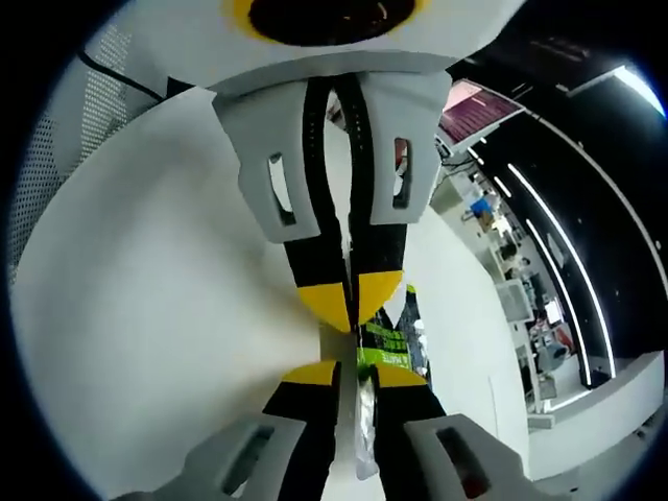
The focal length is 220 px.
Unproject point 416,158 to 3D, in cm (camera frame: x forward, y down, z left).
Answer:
(6.9, -3.6, -2.4)

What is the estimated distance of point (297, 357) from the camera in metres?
0.109

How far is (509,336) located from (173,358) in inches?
38.31

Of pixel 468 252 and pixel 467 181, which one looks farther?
pixel 467 181

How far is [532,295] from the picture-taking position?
138.44 inches

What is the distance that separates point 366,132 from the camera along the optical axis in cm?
6.4

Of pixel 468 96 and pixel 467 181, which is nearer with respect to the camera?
pixel 468 96

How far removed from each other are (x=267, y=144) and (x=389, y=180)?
4.4 cm

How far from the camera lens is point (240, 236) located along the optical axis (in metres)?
0.122

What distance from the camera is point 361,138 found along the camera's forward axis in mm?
68

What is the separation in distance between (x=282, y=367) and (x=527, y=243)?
5.774 m

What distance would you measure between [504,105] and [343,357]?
2.067 feet

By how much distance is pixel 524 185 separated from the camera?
365.1 cm

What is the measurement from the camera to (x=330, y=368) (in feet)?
0.312

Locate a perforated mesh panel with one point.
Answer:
(63, 115)

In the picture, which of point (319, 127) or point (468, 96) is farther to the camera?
point (468, 96)

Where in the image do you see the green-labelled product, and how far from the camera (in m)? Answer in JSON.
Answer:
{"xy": [384, 339], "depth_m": 0.141}

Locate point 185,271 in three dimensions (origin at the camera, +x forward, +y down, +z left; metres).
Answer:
(0.088, 0.006, 0.080)

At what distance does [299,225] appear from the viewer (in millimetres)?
79
